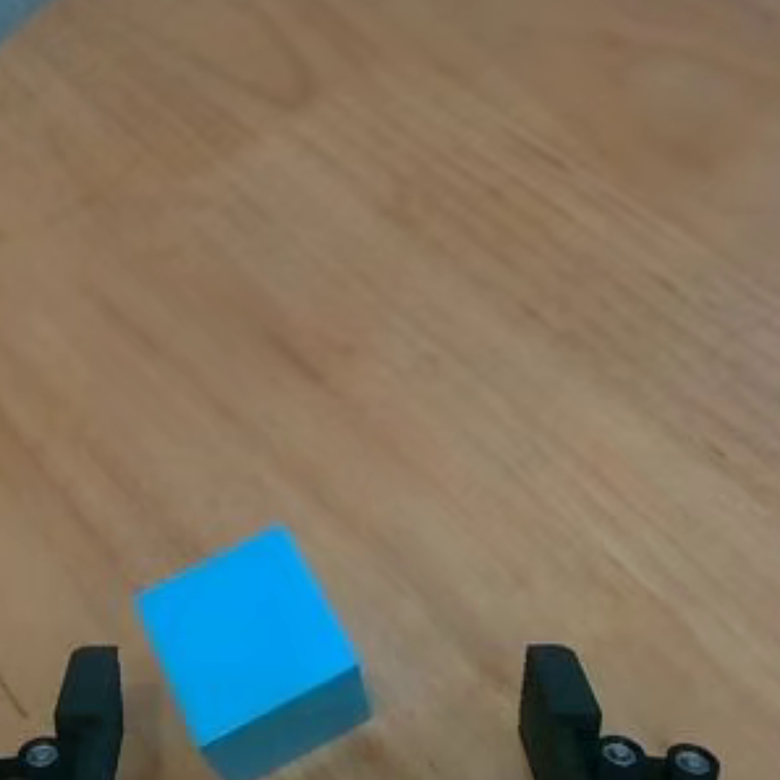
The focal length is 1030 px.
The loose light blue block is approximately 3.0 cm in width.
